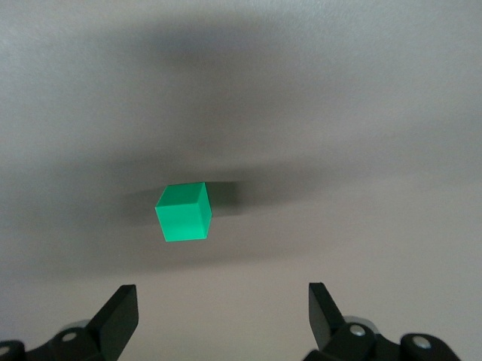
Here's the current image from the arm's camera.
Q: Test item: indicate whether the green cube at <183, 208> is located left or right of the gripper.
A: Left, as far as I can tell.
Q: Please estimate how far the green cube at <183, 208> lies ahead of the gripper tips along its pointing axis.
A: 74 mm.
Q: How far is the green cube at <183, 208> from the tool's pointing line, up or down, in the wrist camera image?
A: Shift 30 mm up to line up.
